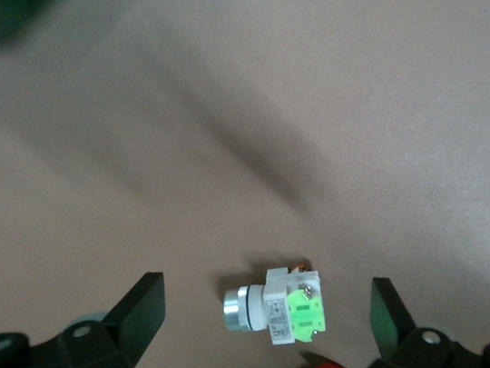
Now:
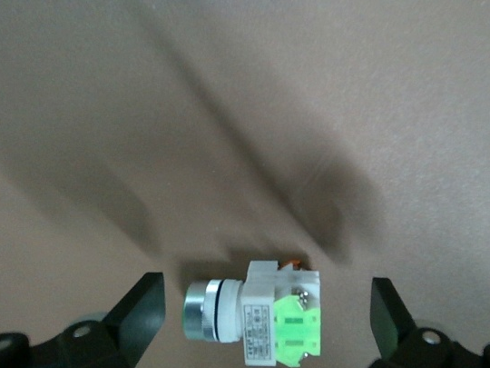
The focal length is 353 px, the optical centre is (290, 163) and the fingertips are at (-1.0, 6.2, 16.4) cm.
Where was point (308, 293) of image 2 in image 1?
[310, 287]
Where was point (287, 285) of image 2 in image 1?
[295, 283]
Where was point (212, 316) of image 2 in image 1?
[245, 313]
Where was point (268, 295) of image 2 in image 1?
[282, 291]
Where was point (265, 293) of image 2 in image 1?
[280, 290]
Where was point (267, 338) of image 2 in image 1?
[285, 323]
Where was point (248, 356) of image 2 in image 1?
[274, 338]
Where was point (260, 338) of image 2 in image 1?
[281, 323]
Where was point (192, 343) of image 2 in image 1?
[234, 334]
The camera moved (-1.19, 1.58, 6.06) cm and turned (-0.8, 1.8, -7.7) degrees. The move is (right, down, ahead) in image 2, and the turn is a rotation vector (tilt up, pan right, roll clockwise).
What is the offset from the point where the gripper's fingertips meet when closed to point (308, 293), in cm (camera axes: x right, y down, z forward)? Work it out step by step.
In image 1: (310, 287)
Lens distortion: small
With the camera's turn undone = (310, 287) rotated by (0.8, -1.8, 7.7) degrees = (282, 282)
Parallax in x = 282 - 308 = -26 px
Pixels from centre = 282 - 290 = -8 px
Depth = (focal length * move right - pixels from centre * move ahead) / parallax = (353 * (-1.19) - (-8) * 6.06) / (-26) = (-420.07 - (-48.48)) / (-26) = -371.59 / (-26) = 14.3 cm
Right of the camera = (x - centre x) * depth / focal length = (308 - 290) * 14.3 / 353 = 0.7 cm
Down from the camera = (y - centre y) * depth / focal length = (293 - 163) * 14.3 / 353 = 5.3 cm
From the fingertips = (right, down, depth) - fingertips = (0.7, 5.3, 14.3) - (-1.0, 6.2, 16.4) = (1.7, -0.9, -2.1) cm
Between the fingers? maybe
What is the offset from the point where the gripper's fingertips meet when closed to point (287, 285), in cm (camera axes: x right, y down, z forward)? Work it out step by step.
In image 1: (295, 283)
Lens distortion: small
With the camera's turn undone = (295, 283) rotated by (0.8, -1.8, 7.7) degrees = (268, 276)
Parallax in x = 268 - 287 = -19 px
Pixels from centre = 268 - 290 = -22 px
Depth = (focal length * move right - pixels from centre * move ahead) / parallax = (353 * (-1.19) - (-22) * 6.06) / (-19) = (-420.07 - (-133.32)) / (-19) = -286.75 / (-19) = 15.1 cm
Right of the camera = (x - centre x) * depth / focal length = (287 - 290) * 15.1 / 353 = -0.1 cm
Down from the camera = (y - centre y) * depth / focal length = (285 - 163) * 15.1 / 353 = 5.2 cm
From the fingertips = (right, down, depth) - fingertips = (-0.1, 5.2, 15.1) - (-1.0, 6.2, 16.4) = (0.9, -1.0, -1.3) cm
Between the fingers? maybe
